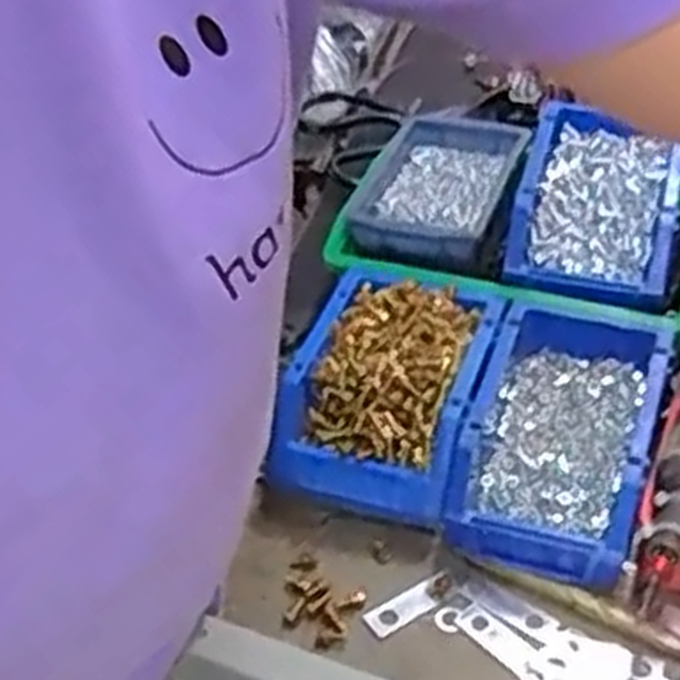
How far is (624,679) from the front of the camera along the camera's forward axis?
22.45 inches

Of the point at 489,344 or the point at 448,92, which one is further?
the point at 448,92

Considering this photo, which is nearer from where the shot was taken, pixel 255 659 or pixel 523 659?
pixel 255 659

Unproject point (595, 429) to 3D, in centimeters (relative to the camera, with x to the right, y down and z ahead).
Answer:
(15.0, 5.3, 65.1)

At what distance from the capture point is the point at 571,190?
74.0 centimetres

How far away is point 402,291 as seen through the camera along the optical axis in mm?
689

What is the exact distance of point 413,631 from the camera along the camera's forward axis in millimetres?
602

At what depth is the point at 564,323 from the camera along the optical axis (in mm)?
691

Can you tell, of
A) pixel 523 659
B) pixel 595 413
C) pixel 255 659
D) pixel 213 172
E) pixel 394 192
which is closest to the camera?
pixel 213 172

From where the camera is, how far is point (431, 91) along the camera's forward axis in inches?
41.31

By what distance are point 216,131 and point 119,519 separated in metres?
0.112

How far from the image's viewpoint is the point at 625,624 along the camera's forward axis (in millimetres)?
588

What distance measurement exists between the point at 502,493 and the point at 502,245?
0.165 meters

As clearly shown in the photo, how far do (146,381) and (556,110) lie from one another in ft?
1.824

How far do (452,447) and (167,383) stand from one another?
1.111 ft

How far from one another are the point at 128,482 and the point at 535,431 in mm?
391

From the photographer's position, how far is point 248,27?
0.854 feet

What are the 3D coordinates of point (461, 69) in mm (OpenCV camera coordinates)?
(113, -248, 1061)

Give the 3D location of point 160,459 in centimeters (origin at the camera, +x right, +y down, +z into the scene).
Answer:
(-5.0, 3.3, 31.2)

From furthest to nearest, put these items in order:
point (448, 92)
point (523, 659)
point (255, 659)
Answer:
point (448, 92), point (523, 659), point (255, 659)

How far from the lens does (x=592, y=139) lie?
782mm

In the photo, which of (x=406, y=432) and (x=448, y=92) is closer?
(x=406, y=432)

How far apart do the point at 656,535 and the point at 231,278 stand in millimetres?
342
